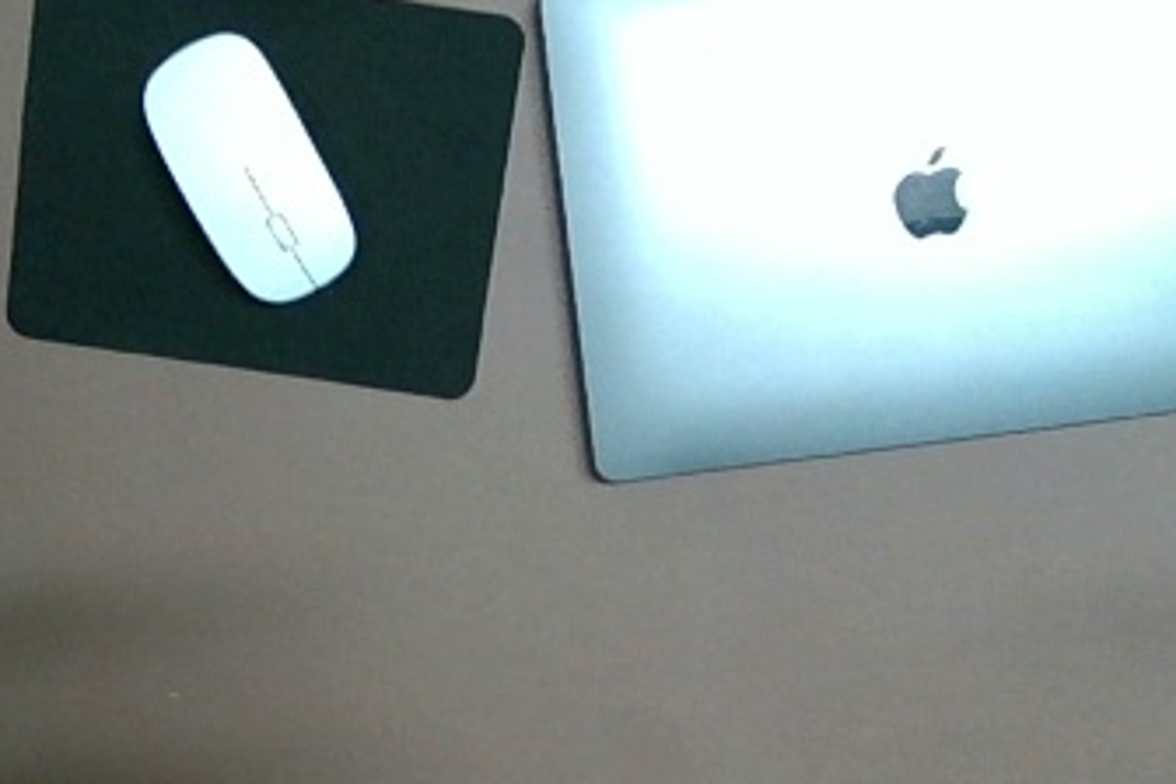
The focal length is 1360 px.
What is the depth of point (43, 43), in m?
0.572
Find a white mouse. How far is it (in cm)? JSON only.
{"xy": [243, 159], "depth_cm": 55.4}
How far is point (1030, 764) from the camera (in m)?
0.617
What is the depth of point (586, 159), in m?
0.567
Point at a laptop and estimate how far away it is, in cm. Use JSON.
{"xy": [943, 183], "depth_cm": 56.6}
